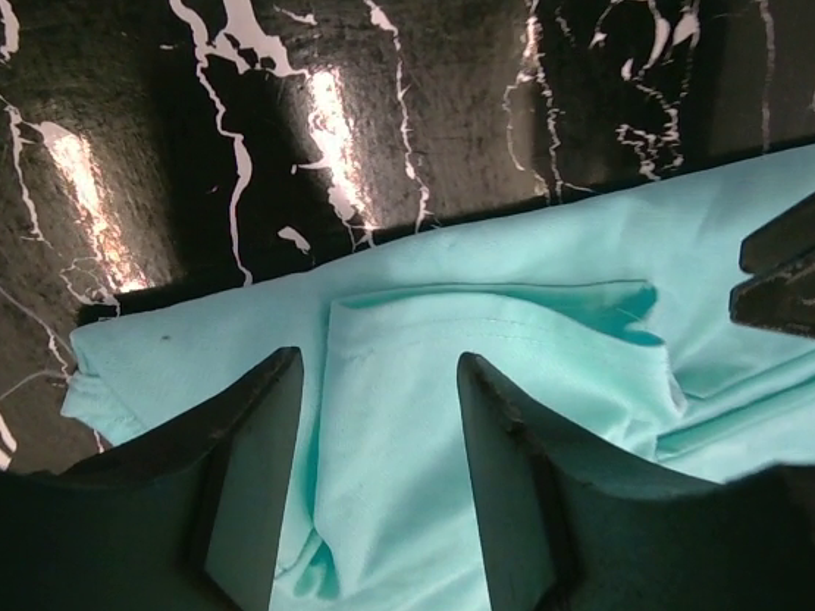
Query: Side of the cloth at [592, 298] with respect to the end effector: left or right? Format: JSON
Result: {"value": "right"}
